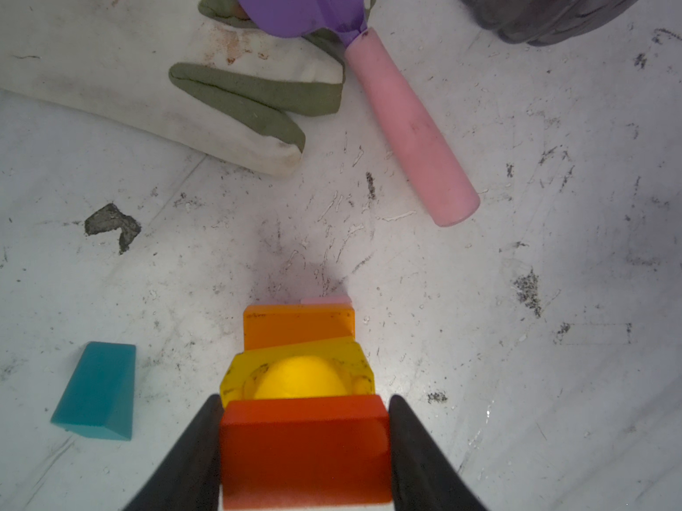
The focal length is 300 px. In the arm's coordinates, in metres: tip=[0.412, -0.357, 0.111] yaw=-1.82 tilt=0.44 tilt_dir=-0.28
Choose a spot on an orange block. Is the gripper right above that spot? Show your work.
Orange block: at (298, 324)
Going straight down, the gripper lands at: (305, 417)
Gap right in the image ≈ -0.003 m
Gap up in the image ≈ 0.012 m
Image right, in the arm's axes = (cos(yaw), sin(yaw)) = (cos(-1.82), sin(-1.82)) = (-0.247, -0.969)
Image up, in the arm's axes = (-sin(yaw), cos(yaw)) = (0.969, -0.247)
Move = gap right × image right + gap up × image up = -0.003 × (-0.247, -0.969) + 0.012 × (0.969, -0.247) = (0.012, 0.000) m
Goal = tip + move = (0.412, -0.357) + (0.012, 0.000) = (0.424, -0.357) m
Distance to move = √(0.012² + 0.000²) = 0.012 m
Lined up (within 0.02 m)? 0.012 < 0.02, so yes
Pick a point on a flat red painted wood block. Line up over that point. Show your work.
Flat red painted wood block: at (305, 452)
Going straight down, the gripper lands at: (305, 417)
Gap right in the image ≈ -0.001 m
Gap up in the image ≈ 0.003 m
Image right, in the arm's axes = (cos(yaw), sin(yaw)) = (cos(-1.82), sin(-1.82)) = (-0.247, -0.969)
Image up, in the arm's axes = (-sin(yaw), cos(yaw)) = (0.969, -0.247)
Move = gap right × image right + gap up × image up = -0.001 × (-0.247, -0.969) + 0.003 × (0.969, -0.247) = (0.003, 0.000) m
Goal = tip + move = (0.412, -0.357) + (0.003, 0.000) = (0.415, -0.357) m
Distance to move = √(0.003² + 0.000²) = 0.003 m
Lined up before the move (within 0.02 m)? 0.003 < 0.02, so yes
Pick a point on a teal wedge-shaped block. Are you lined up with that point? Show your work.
Teal wedge-shaped block: at (96, 392)
Going straight down, the gripper lands at: (305, 417)
Gap right in the image ≈ -0.115 m
Gap up in the image ≈ -0.027 m, ignoring height (the point only appears above the landing spot because of the viewpoint)
Image right, in the arm's axes = (cos(yaw), sin(yaw)) = (cos(-1.82), sin(-1.82)) = (-0.247, -0.969)
Image up, in the arm's axes = (-sin(yaw), cos(yaw)) = (0.969, -0.247)
Move = gap right × image right + gap up × image up = -0.115 × (-0.247, -0.969) + (-0.027) × (0.969, -0.247) = (0.002, 0.118) m
Goal = tip + move = (0.412, -0.357) + (0.002, 0.118) = (0.414, -0.239) m
Distance to move = √(0.002² + 0.118²) = 0.118 m
Lined up (within 0.02 m)? 0.118 ≥ 0.02, so no
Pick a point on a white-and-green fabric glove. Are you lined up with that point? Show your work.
White-and-green fabric glove: at (122, 71)
Going straight down, the gripper lands at: (305, 417)
Gap right in the image ≈ -0.098 m
Gap up in the image ≈ 0.137 m
Image right, in the arm's axes = (cos(yaw), sin(yaw)) = (cos(-1.82), sin(-1.82)) = (-0.247, -0.969)
Image up, in the arm's axes = (-sin(yaw), cos(yaw)) = (0.969, -0.247)
Move = gap right × image right + gap up × image up = -0.098 × (-0.247, -0.969) + 0.137 × (0.969, -0.247) = (0.157, 0.061) m
Goal = tip + move = (0.412, -0.357) + (0.157, 0.061) = (0.569, -0.296) m
Distance to move = √(0.157² + 0.061²) = 0.168 m
Lined up (within 0.02 m)? 0.168 ≥ 0.02, so no
